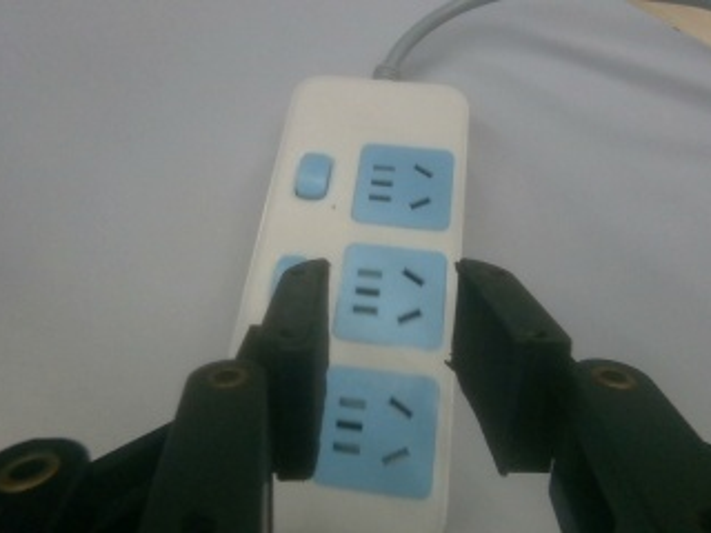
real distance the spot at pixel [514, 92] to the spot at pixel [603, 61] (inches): 2
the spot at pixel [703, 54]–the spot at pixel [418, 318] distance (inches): 8
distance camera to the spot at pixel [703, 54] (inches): 9
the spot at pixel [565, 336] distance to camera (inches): 3
